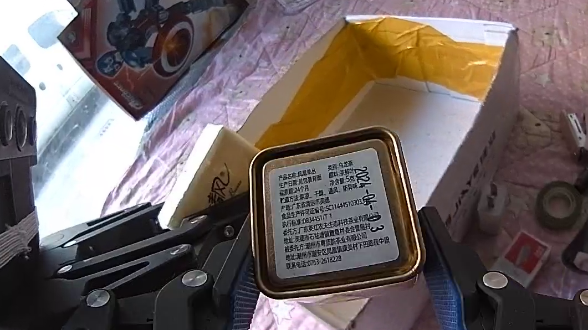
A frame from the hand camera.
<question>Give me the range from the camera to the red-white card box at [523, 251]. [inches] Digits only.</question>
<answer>9.8</answer>
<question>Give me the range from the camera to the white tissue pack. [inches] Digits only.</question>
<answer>5.0</answer>
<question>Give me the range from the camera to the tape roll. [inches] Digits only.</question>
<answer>10.8</answer>
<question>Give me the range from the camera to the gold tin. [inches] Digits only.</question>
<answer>3.6</answer>
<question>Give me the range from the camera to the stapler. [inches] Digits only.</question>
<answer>11.9</answer>
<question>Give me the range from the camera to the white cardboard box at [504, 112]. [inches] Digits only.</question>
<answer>11.6</answer>
